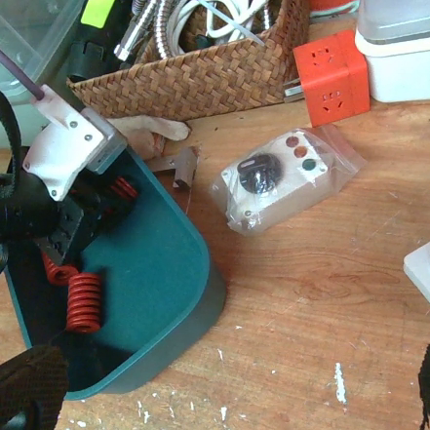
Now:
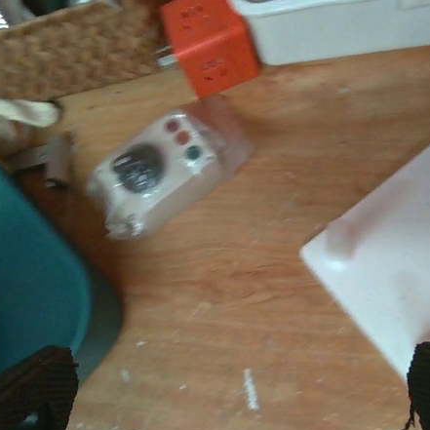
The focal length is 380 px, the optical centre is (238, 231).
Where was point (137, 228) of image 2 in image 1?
[252, 223]
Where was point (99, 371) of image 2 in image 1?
[197, 346]
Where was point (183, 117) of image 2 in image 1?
[303, 135]
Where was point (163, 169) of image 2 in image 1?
[281, 174]
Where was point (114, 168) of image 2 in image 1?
[240, 169]
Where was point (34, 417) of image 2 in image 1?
on the gripper
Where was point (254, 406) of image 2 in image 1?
[343, 398]
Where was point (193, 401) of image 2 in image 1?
[282, 385]
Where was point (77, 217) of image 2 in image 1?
[194, 215]
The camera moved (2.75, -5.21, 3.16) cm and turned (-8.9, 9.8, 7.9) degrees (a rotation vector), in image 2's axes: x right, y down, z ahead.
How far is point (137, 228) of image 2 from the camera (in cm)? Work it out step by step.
Match in image 1: (252, 223)
Lens distortion: small
Without the rotation = (252, 223) rotated by (8.9, -9.8, -7.9) degrees = (181, 166)
Parallax in y = 166 - 228 = -62 px
Pixels from centre = 166 - 231 = -65 px
Depth = (focal length * move down - pixels from centre * move ahead) / parallax = (380 * (-5.21) - (-65) * 3.16) / (-62) = (-1979.8 - (-205.4)) / (-62) = -1774.4 / (-62) = 28.6 cm
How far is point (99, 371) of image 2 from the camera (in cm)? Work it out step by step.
Match in image 1: (197, 346)
Lens distortion: small
Without the rotation = (197, 346) rotated by (8.9, -9.8, -7.9) degrees = (144, 295)
Parallax in y = 295 - 371 = -76 px
Pixels from centre = 295 - 231 = 64 px
Depth = (focal length * move down - pixels from centre * move ahead) / parallax = (380 * (-5.21) - 64 * 3.16) / (-76) = (-1979.8 - 202.24) / (-76) = -2182.04 / (-76) = 28.7 cm
